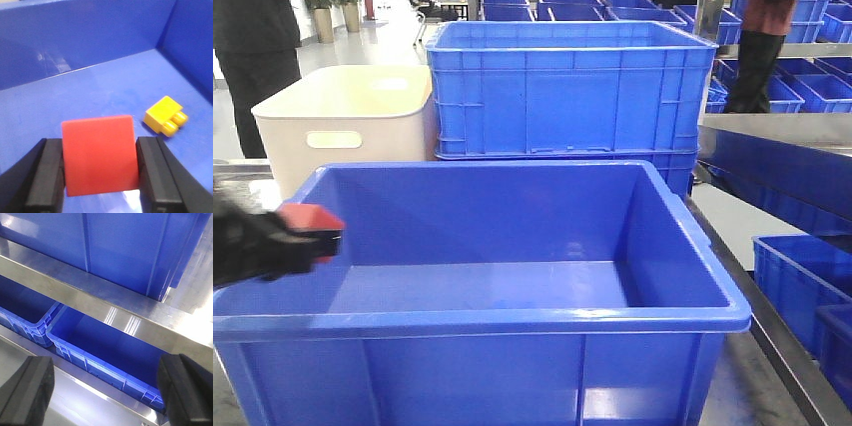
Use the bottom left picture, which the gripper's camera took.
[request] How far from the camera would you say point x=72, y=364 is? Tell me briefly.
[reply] Around 771 mm.
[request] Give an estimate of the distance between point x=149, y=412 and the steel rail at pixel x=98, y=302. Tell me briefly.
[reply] About 497 mm.
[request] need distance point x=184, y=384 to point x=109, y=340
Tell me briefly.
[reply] 725 mm
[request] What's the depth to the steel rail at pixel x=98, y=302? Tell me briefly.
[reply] Close to 318 mm.
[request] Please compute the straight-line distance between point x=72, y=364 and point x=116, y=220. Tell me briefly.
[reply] Just about 600 mm.
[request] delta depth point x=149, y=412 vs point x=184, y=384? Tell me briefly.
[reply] The gap is 587 mm.
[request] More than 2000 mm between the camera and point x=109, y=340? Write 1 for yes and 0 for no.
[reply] 0
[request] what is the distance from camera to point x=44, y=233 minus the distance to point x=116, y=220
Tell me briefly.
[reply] About 79 mm further away.
